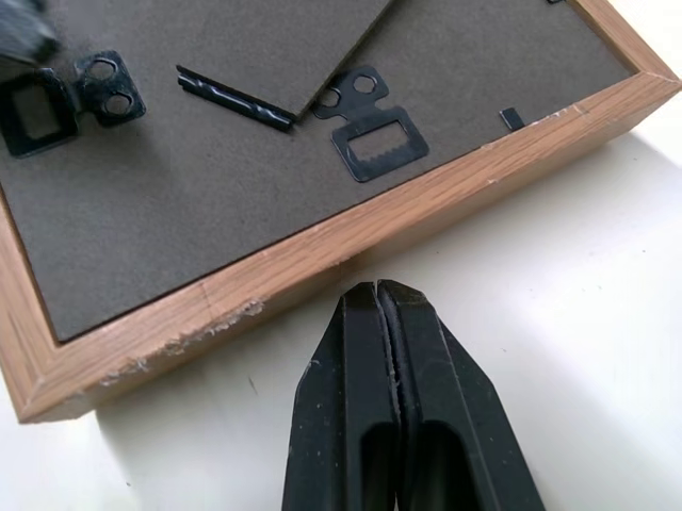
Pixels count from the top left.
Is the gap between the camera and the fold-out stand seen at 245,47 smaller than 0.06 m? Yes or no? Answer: no
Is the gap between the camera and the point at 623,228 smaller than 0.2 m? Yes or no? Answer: yes
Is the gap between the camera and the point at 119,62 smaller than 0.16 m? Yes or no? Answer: yes
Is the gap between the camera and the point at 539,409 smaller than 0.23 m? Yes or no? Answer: yes
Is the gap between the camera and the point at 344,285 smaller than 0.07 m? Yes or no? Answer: no
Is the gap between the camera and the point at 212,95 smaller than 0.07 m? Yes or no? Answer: no
